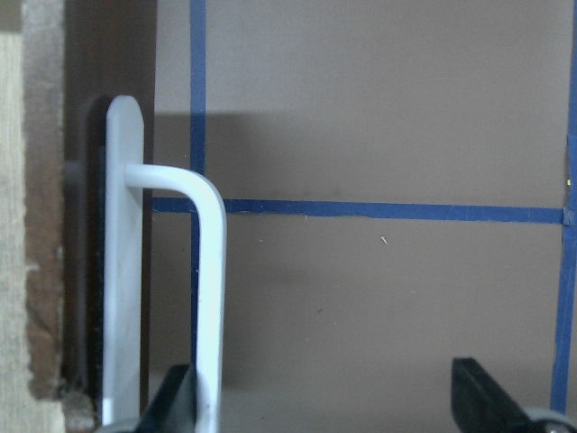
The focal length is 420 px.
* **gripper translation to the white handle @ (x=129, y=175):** 6.1 centimeters to the left, 7.4 centimeters up, 2.5 centimeters back
